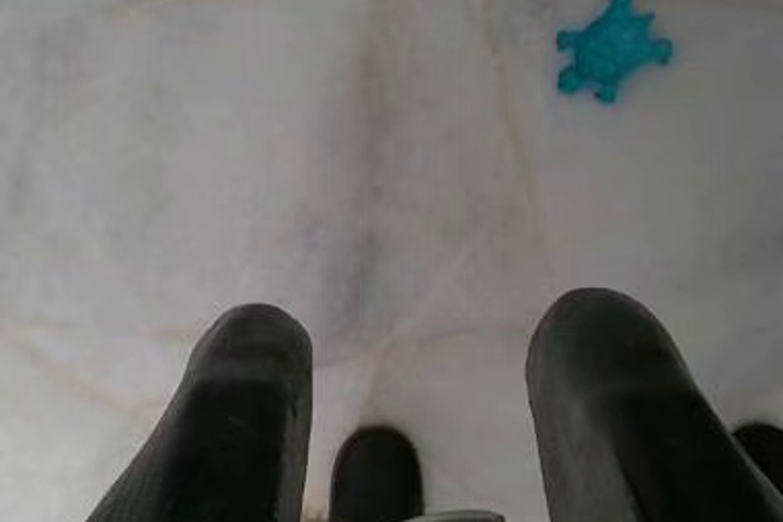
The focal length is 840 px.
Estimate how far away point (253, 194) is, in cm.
63.3
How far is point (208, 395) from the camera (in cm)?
7.5
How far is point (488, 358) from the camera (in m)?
0.631
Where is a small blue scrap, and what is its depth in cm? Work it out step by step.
Location: (617, 44)
Edges: (561, 91), (652, 14)
Size in pixels = √((652 - 561)² + (91 - 14)²) = 119 px
Real size ≈ 9.2 cm
Distance from the camera = focal length × real size / size in pixels = 840 × 9.2 / 119 = 64.9 cm
